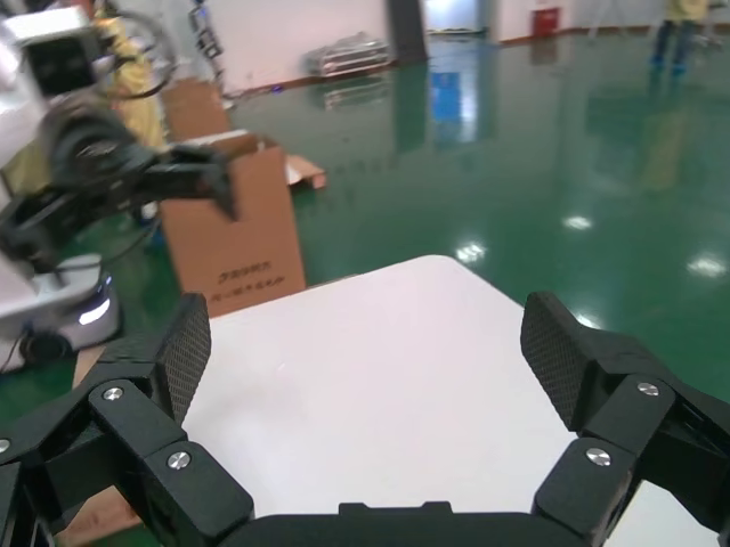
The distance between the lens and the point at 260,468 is 59.7 cm.
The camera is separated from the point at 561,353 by 12.8 cm.
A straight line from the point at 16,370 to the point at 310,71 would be 549.8 cm long.
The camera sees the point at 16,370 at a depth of 206.6 cm.
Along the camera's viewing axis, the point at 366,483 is 56.0 cm out.
